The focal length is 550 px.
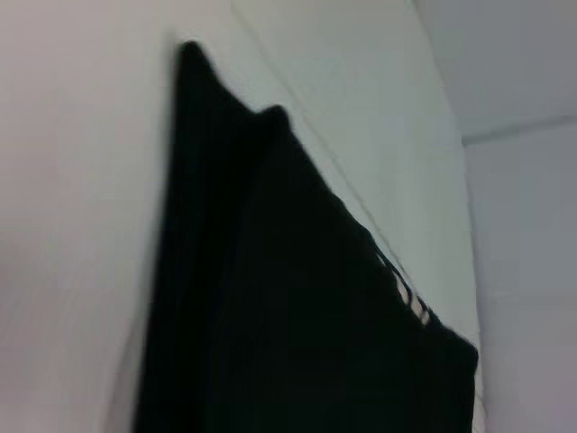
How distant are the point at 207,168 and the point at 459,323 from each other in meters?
0.69

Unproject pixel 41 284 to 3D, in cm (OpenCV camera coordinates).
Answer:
(-8.5, 2.3, 19.6)

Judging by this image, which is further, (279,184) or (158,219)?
(279,184)

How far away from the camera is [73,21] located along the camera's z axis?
0.24 metres

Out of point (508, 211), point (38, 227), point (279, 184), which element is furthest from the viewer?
point (508, 211)

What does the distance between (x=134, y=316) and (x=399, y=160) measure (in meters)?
0.53

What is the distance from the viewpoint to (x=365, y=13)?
683 millimetres

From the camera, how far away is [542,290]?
100.6 centimetres

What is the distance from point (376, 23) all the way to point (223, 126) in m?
0.48

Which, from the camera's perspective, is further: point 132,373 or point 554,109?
point 554,109

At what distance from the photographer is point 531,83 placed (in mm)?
1101

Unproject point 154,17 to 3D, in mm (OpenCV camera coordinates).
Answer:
(-67, -106, 290)

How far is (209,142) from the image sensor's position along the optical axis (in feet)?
0.99

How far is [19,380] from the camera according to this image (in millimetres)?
181

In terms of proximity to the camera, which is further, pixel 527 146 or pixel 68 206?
pixel 527 146

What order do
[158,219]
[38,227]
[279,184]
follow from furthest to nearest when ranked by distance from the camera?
[279,184], [158,219], [38,227]

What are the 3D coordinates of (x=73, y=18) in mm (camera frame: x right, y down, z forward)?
(-89, -86, 236)

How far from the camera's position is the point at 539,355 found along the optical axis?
956mm

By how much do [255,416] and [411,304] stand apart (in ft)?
1.20

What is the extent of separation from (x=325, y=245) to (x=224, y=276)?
14.7 centimetres

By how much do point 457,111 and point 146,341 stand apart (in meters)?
1.08

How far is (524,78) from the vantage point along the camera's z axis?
1.09 metres

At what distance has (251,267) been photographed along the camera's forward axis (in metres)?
0.31
